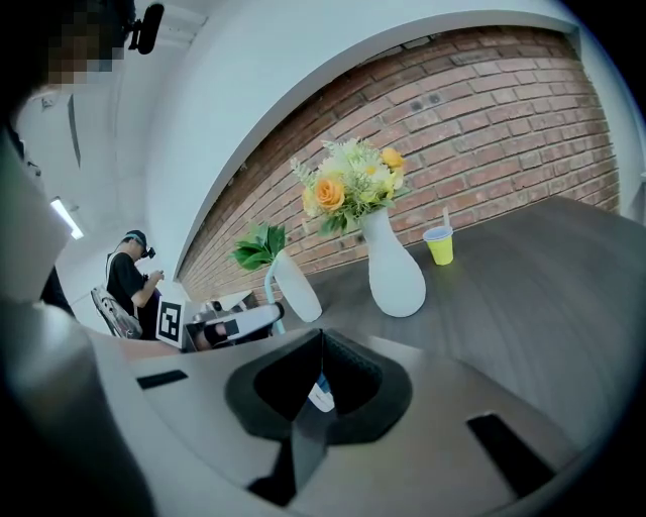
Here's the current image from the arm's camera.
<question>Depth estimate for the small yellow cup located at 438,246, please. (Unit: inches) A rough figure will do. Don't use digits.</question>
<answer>Twelve inches</answer>
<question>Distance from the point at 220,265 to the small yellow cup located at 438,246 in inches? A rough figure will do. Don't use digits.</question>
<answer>Sixty-one inches</answer>
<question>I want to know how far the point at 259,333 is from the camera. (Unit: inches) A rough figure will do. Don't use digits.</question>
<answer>Eight inches</answer>
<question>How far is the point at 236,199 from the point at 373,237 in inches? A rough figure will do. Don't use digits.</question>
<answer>Thirty-six inches</answer>
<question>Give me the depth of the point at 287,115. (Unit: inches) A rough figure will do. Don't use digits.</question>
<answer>Nineteen inches</answer>
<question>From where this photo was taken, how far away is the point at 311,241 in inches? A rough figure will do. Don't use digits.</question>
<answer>Twenty-eight inches</answer>
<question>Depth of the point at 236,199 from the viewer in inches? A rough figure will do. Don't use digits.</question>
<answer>Thirty-three inches</answer>
